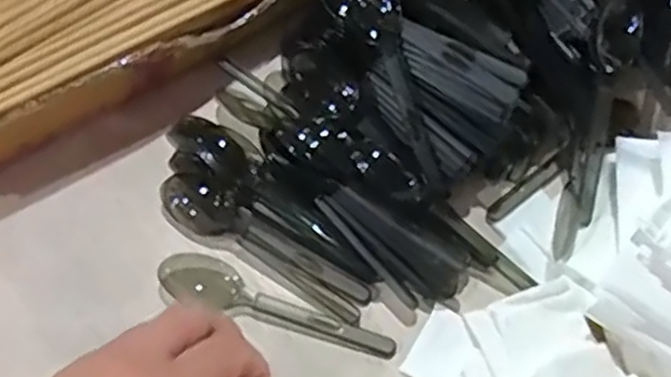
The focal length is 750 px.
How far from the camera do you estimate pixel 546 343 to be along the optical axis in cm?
38.6

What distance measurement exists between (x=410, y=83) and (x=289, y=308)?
14.1cm

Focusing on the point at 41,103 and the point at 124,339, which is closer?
the point at 124,339

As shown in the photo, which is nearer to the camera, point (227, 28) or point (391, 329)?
point (391, 329)

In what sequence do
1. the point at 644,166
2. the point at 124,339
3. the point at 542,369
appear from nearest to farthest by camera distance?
the point at 124,339 → the point at 542,369 → the point at 644,166

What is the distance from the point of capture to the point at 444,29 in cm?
42.7

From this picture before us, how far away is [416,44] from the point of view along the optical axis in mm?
418

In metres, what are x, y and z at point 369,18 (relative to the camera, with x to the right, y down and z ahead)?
(0.019, -0.094, 0.413)

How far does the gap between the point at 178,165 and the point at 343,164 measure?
0.094 meters

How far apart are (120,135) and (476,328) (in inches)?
9.72

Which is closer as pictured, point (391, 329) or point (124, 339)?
point (124, 339)

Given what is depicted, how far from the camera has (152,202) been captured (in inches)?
16.83

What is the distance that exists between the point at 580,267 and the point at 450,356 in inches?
3.52

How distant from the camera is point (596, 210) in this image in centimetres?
43.2

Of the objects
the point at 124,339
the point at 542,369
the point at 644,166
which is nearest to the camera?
the point at 124,339

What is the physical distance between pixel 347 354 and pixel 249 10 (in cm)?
21.1

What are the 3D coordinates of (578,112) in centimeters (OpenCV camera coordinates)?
(14.4, -4.5, 44.4)

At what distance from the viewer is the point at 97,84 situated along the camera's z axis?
0.415 m

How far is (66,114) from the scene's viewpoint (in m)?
0.424

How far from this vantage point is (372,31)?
40.0cm

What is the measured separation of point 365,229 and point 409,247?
26 millimetres

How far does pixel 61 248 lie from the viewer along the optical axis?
0.413m

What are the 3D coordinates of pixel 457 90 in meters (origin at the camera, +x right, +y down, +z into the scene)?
(0.068, -0.055, 0.416)
